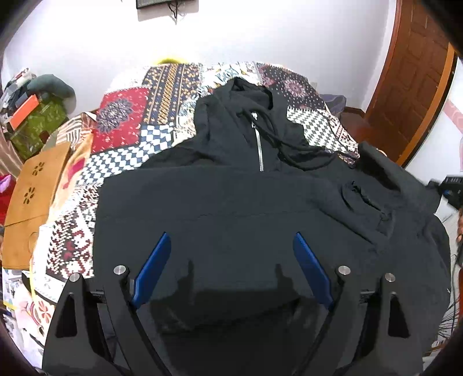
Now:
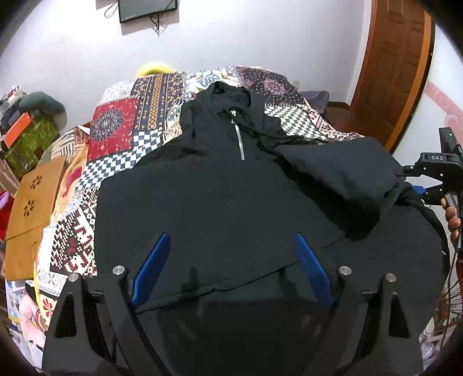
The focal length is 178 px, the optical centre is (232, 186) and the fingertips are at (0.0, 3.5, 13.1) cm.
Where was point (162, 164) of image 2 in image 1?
[170, 169]
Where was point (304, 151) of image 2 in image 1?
[327, 167]
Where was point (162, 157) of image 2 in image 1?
[170, 160]
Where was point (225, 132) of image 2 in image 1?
[244, 137]
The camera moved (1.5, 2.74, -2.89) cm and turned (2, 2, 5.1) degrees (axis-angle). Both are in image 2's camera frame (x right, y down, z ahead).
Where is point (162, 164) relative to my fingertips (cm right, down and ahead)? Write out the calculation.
In image 1: (170, 169)
Lens distortion: small
Without the rotation = (170, 169) rotated by (-2, -2, -5.1) degrees = (162, 181)
Disparity in y = 181 - 164 = 17 px
Pixels from centre = 181 - 186 = -5 px
Depth = (focal length · move down - pixels from centre · move ahead) / disparity = (178 · 2.74 - (-5) · (-2.89)) / 17 = (487.72 - 14.45) / 17 = 473.27 / 17 = 27.8 cm
Right of the camera ≈ -11.7 cm
Down from the camera ≈ -3.6 cm
Offset = (right, down, depth) - fingertips = (-11.7, -3.6, 27.8) - (0.0, 3.5, 13.1) = (-11.7, -7.1, 14.7) cm
Between the fingers? no
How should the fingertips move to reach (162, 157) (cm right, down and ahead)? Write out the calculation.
In image 1: (170, 160)
Lens distortion: small
Without the rotation = (170, 160) rotated by (-2, -2, -5.1) degrees = (161, 172)
Disparity in y = 172 - 157 = 15 px
Pixels from centre = 172 - 186 = -14 px
Depth = (focal length · move down - pixels from centre · move ahead) / disparity = (178 · 2.74 - (-14) · (-2.89)) / 15 = (487.72 - 40.46) / 15 = 447.26 / 15 = 29.8 cm
Right of the camera ≈ -12.5 cm
Down from the camera ≈ -5.2 cm
Offset = (right, down, depth) - fingertips = (-12.5, -5.2, 29.8) - (0.0, 3.5, 13.1) = (-12.5, -8.7, 16.7) cm
Between the fingers? no
